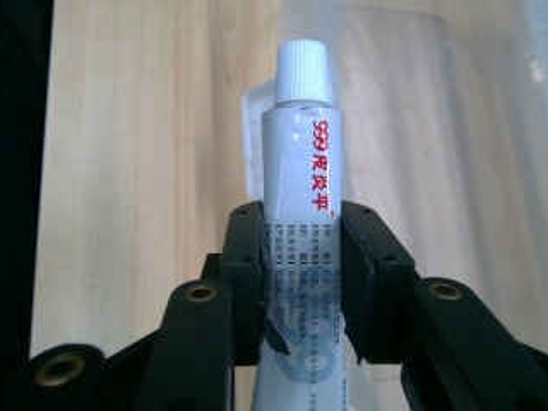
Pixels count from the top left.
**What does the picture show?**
A black gripper holds a capped tube with printed Chinese text, above a wood-grain surface with a clear plastic item on it.

**Find the distance between pixel column 310, row 381 and the camera. Use inches. Just the number.**
3.6

**Does pixel column 420, row 309 or pixel column 79, row 273 sit farther from the camera?**
pixel column 79, row 273

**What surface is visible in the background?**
The background is a light wood-grain surface.

**Which of pixel column 35, row 187 and pixel column 177, row 324 is the camera farther from?**
pixel column 35, row 187

**Find the depth of the small white tube near column 302, row 172. Use inches. Just the number.**
3.7

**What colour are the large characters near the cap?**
Red

